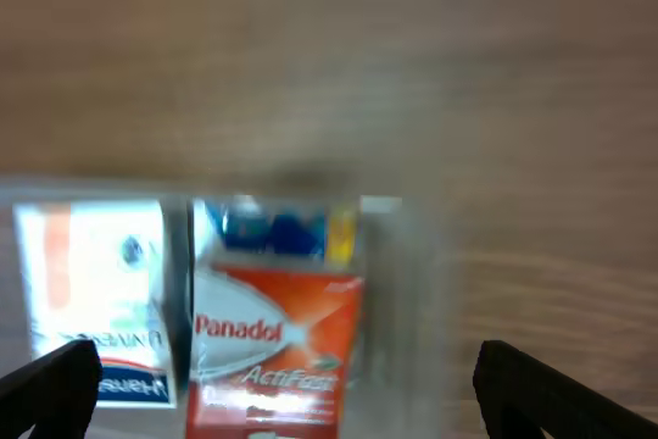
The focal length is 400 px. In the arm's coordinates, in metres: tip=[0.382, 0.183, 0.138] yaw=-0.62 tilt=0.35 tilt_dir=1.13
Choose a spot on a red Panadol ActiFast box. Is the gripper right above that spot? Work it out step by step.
Red Panadol ActiFast box: at (279, 322)
Going straight down, the gripper lands at: (293, 285)
Error right in the picture: about -0.006 m
Error up in the picture: about -0.016 m
Picture right, in the arm's axes = (cos(yaw), sin(yaw)) = (cos(-0.62), sin(-0.62)) = (0.814, -0.581)
Picture up, in the arm's axes = (-sin(yaw), cos(yaw)) = (0.581, 0.814)
Move = error right * picture right + error up * picture up = -0.006 * (0.814, -0.581) + (-0.016) * (0.581, 0.814) = (-0.014, -0.010) m
Goal = tip + move = (0.382, 0.183) + (-0.014, -0.010) = (0.368, 0.173) m
Length of the move = sqrt((-0.014)^2 + (-0.010)^2) = 0.017 m
Lined up (within 0.02 m)? 0.017 < 0.02, so yes
